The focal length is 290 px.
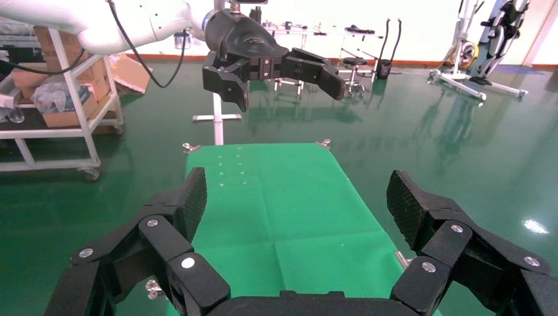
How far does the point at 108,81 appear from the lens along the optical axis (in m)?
2.283

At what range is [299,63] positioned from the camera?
357 millimetres

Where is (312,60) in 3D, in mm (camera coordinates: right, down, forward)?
(40, -128, 363)

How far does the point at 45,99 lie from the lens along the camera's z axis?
165.0 cm

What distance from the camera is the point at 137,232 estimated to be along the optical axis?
0.332 ft

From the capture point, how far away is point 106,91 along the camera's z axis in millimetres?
2211

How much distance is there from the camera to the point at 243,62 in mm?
343

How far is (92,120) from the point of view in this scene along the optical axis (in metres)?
1.836

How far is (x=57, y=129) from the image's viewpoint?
173.3cm

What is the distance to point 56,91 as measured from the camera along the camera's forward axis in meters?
1.673
